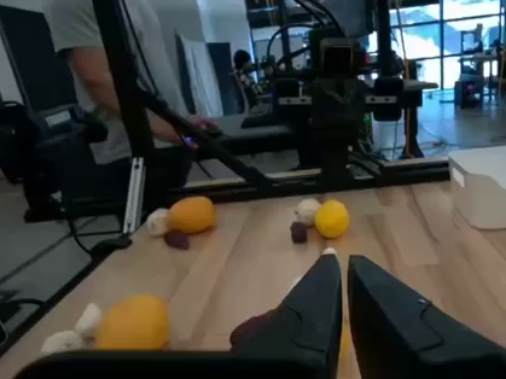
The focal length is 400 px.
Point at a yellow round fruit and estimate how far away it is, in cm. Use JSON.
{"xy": [134, 326], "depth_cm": 34.0}
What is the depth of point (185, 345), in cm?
37.6
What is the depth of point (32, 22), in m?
2.967
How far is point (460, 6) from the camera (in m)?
4.299
